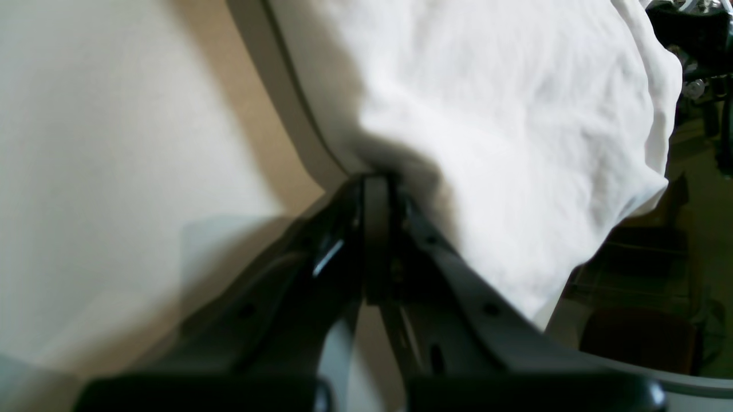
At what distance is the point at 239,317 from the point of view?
0.061 meters

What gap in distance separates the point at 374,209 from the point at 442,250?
29mm

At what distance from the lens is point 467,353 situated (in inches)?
2.42

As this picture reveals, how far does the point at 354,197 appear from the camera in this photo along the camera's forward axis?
102 mm

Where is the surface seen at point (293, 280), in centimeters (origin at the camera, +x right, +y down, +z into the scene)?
(-1.8, 1.6, 7.1)

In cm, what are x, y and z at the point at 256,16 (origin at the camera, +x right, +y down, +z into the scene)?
(-3.6, -5.9, 9.5)

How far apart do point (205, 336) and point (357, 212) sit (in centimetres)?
5.4

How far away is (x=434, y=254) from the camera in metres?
0.080

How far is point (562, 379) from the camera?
0.126ft

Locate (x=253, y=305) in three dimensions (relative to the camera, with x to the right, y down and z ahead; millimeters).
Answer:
(-24, 20, 63)

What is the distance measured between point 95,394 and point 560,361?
0.068m

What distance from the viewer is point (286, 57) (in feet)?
0.330

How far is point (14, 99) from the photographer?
0.216 feet

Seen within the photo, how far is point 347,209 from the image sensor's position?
97mm

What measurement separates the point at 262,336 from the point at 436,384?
34 mm

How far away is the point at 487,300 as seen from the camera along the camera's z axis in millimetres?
66
